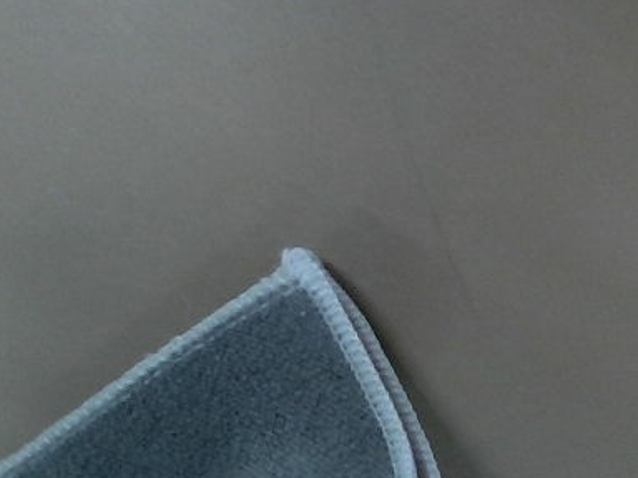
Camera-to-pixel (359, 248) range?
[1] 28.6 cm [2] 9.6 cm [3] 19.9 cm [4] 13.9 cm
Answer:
[3]
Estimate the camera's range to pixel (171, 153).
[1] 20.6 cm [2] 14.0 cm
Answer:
[1]
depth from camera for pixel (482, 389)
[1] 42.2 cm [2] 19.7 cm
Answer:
[2]
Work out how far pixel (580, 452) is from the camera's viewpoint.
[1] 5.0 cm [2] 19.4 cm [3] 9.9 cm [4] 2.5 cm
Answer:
[2]
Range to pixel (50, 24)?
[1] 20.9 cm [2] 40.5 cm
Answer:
[1]
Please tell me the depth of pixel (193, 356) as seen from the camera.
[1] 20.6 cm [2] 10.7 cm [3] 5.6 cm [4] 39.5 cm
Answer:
[1]
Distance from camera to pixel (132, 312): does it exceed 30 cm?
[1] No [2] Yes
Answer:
[1]
